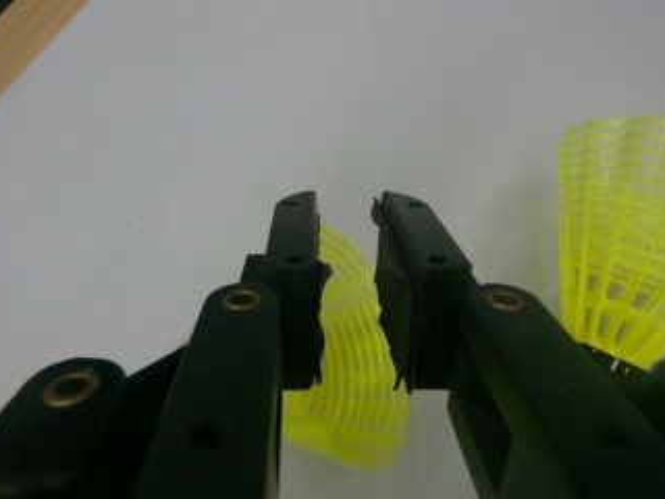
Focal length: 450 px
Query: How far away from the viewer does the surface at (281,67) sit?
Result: about 212 millimetres
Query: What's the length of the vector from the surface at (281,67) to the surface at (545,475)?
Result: about 201 millimetres
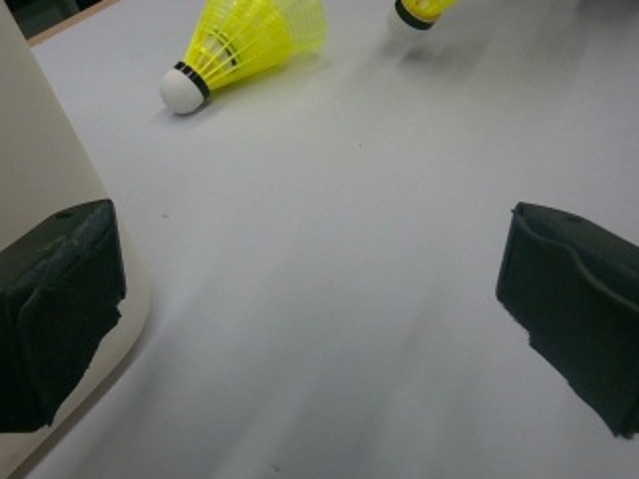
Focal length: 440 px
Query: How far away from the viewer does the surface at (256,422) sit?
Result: about 133 millimetres
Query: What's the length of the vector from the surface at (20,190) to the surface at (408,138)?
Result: about 174 millimetres
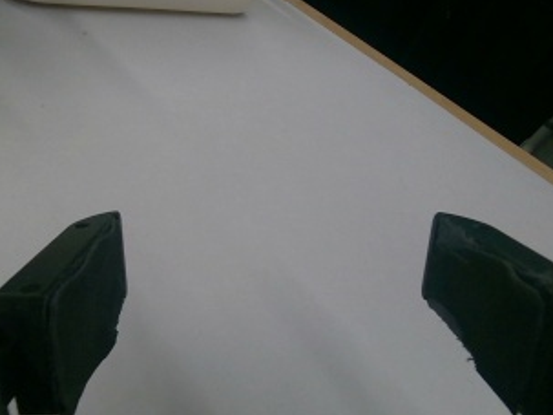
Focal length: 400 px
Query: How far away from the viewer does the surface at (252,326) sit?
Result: about 164 millimetres
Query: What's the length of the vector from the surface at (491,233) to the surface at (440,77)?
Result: about 1622 millimetres
